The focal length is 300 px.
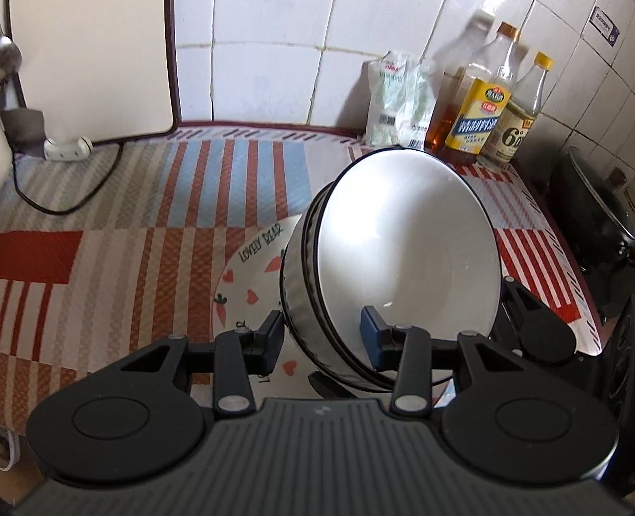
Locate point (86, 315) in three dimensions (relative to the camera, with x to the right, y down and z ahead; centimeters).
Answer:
(-22.6, 5.9, 22.8)

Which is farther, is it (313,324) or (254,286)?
(254,286)

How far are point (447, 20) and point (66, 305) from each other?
0.593 metres

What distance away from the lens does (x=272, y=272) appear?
0.258 m

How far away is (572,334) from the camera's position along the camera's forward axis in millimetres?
129

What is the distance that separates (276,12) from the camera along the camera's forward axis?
0.286 metres

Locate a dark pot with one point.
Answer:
[601, 214]

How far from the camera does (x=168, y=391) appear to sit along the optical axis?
0.203 ft

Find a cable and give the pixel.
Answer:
(59, 213)

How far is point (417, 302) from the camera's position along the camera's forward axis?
0.170 m

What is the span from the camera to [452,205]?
0.537 feet

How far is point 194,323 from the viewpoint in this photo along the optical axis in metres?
0.250

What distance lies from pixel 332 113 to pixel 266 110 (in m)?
0.103

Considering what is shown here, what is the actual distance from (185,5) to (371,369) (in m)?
0.427

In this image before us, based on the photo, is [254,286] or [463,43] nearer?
[254,286]

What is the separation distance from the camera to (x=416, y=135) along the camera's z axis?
0.417 metres

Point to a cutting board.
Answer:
[86, 65]

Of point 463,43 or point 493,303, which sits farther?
point 463,43

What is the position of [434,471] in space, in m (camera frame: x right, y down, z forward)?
(0.021, 0.038, 0.041)

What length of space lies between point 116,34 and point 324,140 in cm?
33.9

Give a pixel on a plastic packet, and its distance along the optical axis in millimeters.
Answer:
(394, 101), 384 millimeters
